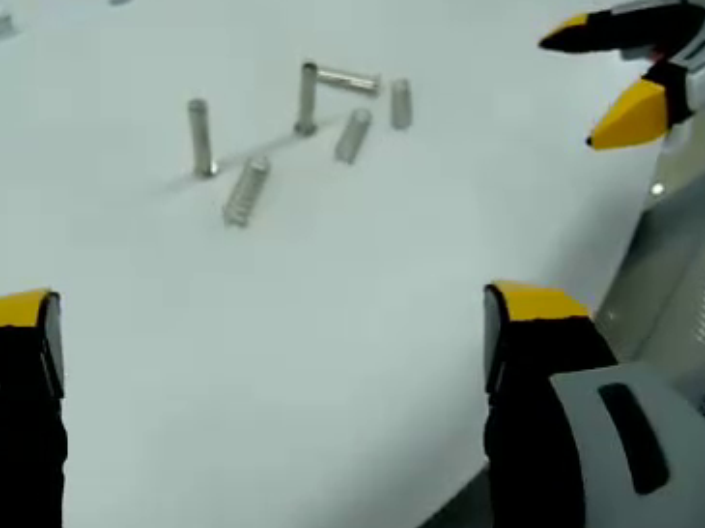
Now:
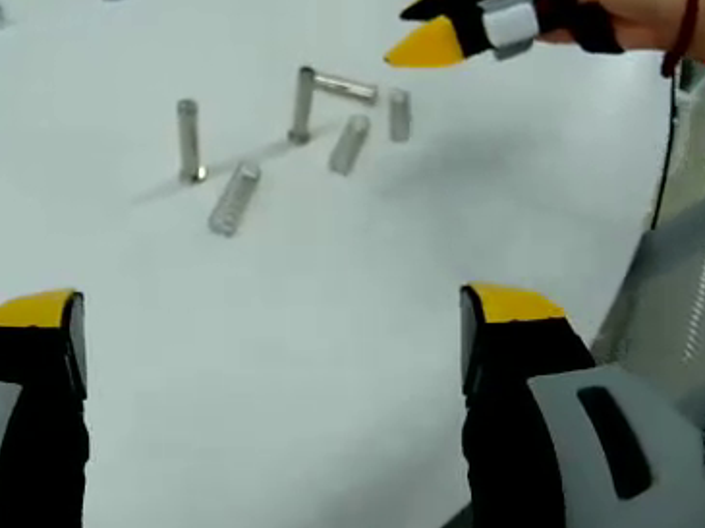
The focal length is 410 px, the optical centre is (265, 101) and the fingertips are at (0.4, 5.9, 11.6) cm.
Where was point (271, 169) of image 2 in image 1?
[280, 161]
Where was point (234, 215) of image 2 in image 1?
[246, 208]
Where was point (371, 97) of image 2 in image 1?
[373, 89]
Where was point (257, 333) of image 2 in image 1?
[273, 321]
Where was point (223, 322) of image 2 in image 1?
[239, 312]
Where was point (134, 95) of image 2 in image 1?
[143, 97]
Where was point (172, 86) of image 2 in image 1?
[180, 85]
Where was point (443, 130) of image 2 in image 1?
[442, 117]
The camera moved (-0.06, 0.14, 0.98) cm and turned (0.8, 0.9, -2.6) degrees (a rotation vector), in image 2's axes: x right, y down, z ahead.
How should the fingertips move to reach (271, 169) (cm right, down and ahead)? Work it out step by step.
In image 1: (280, 161)
Lens distortion: small
With the camera's turn undone = (280, 161) rotated by (-0.8, -0.9, 2.6) degrees = (271, 167)
Disparity in y = 167 − 169 = -2 px, too small to triangulate
Depth ≈ 27.4 cm
Right of the camera = (x − centre x) × depth / focal length = (271 − 265) × 27.4 / 410 = 0.4 cm
Down from the camera = (y − centre y) × depth / focal length = (169 − 101) × 27.4 / 410 = 4.5 cm
From the fingertips = (right, down, depth) − fingertips = (0.4, 4.5, 27.4) − (0.4, 5.9, 11.6) = (0.0, -1.4, 15.8) cm
Between the fingers? no
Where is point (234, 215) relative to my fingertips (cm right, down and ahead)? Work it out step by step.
In image 1: (246, 208)
Lens distortion: small
With the camera's turn undone = (246, 208) rotated by (-0.8, -0.9, 2.6) degrees = (234, 213)
Disparity in y = 213 − 215 = -2 px, too small to triangulate
Depth ≈ 23.6 cm
Right of the camera = (x − centre x) × depth / focal length = (234 − 265) × 23.6 / 410 = -1.8 cm
Down from the camera = (y − centre y) × depth / focal length = (215 − 101) × 23.6 / 410 = 6.6 cm
From the fingertips = (right, down, depth) − fingertips = (-1.8, 6.6, 23.6) − (0.4, 5.9, 11.6) = (-2.2, 0.7, 12.0) cm
Between the fingers? no
